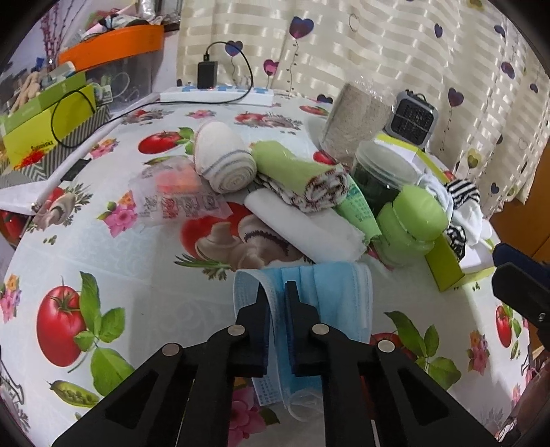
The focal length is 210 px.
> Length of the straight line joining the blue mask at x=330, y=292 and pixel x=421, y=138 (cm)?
50.8
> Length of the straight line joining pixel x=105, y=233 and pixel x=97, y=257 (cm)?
2.4
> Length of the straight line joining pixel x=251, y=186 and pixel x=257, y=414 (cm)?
18.8
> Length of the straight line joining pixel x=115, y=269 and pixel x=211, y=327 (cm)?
8.9
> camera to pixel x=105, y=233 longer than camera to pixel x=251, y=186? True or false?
false
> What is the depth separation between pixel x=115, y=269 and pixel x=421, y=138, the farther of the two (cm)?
26.5
